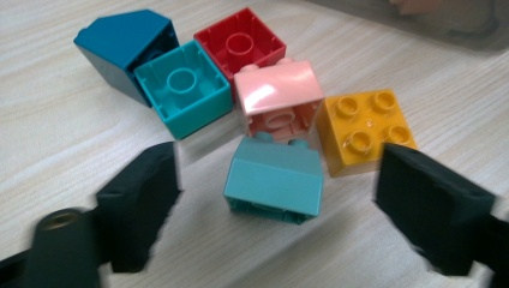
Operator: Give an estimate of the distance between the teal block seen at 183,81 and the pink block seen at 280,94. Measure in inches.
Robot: 1.8 in
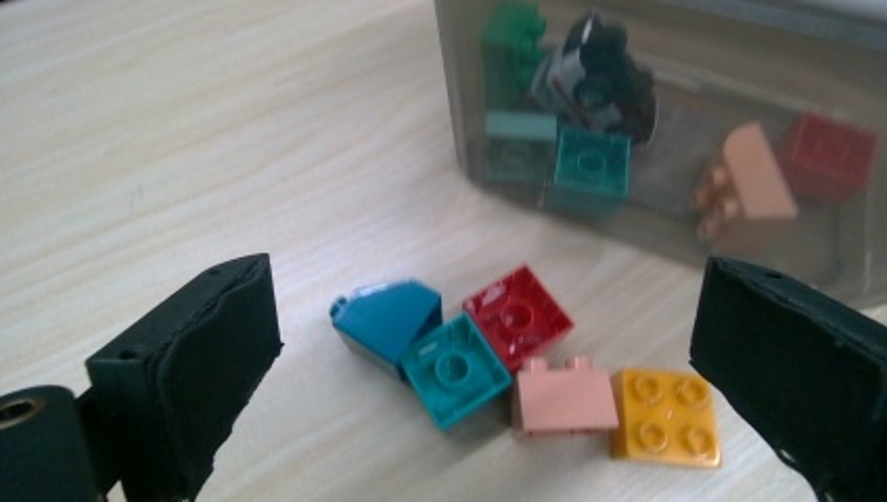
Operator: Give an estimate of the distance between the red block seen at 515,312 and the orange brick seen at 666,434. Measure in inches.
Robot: 2.6 in
